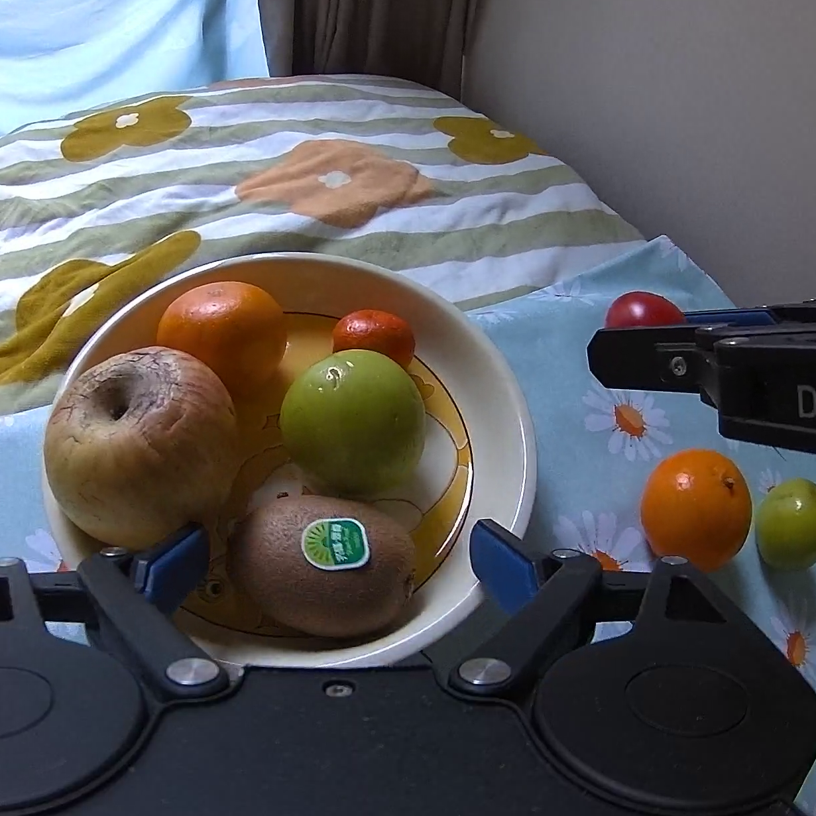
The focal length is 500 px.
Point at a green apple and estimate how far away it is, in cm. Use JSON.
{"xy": [352, 422], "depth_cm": 17.2}
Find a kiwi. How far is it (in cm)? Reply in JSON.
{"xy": [325, 566], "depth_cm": 14.9}
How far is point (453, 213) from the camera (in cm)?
65.7
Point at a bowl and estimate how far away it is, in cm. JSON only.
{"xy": [510, 415], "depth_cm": 20.2}
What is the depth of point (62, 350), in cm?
46.2
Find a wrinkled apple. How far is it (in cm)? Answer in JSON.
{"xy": [142, 445], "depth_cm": 14.2}
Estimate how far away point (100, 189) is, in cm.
66.6
